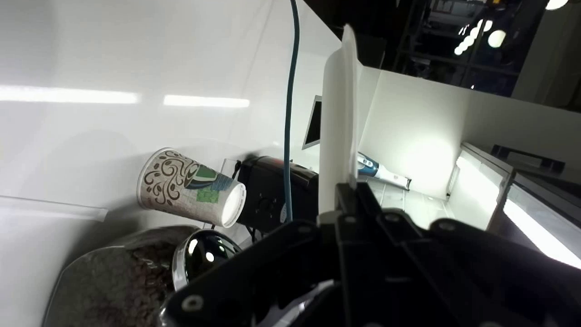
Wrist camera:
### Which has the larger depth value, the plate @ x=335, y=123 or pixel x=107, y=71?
pixel x=107, y=71

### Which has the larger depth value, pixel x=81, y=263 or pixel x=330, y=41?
pixel x=330, y=41

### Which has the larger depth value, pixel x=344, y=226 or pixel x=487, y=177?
pixel x=487, y=177

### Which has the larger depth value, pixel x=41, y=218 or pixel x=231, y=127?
pixel x=231, y=127

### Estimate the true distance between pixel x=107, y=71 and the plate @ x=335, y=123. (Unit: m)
0.26

